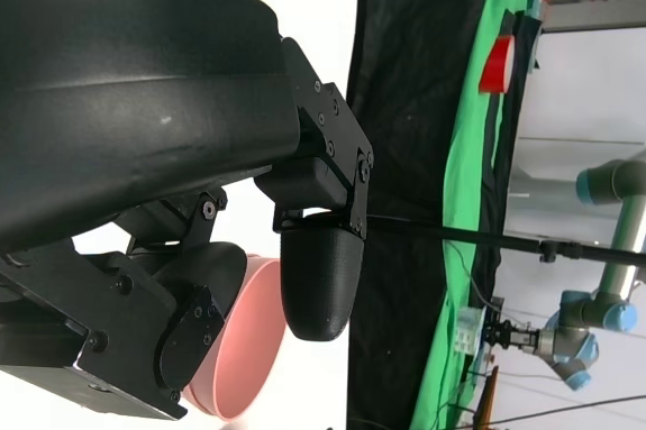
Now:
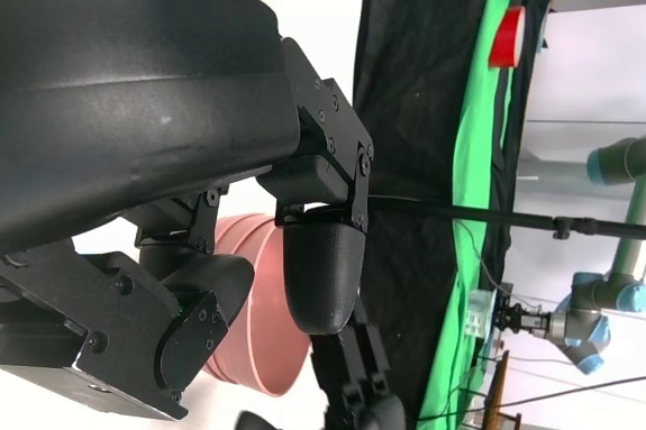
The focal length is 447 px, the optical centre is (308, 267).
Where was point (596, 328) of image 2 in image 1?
[583, 345]
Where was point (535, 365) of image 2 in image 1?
[524, 380]
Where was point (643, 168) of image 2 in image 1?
[629, 190]
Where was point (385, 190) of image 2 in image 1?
[377, 210]
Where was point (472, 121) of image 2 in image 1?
[463, 144]
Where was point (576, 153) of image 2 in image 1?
[567, 171]
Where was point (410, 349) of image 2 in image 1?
[400, 366]
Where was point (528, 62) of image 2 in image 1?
[520, 83]
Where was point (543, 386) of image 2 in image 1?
[532, 401]
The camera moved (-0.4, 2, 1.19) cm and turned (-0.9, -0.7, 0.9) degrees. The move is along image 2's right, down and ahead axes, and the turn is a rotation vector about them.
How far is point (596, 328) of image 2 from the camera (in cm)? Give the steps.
Same point in image 1: (583, 345)
Lens distortion: small
Without the rotation = (583, 345) rotated by (0.9, 0.7, -0.9) degrees = (591, 334)
Parallax in y = 334 - 328 = 6 px, too small to triangulate
Depth ≈ 120.4 cm
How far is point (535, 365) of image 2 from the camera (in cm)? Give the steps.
Same point in image 1: (524, 380)
Lens distortion: small
Without the rotation = (524, 380) rotated by (0.9, 0.7, -0.9) degrees = (532, 370)
Parallax in y = 370 - 365 = 5 px, too small to triangulate
Depth ≈ 185.9 cm
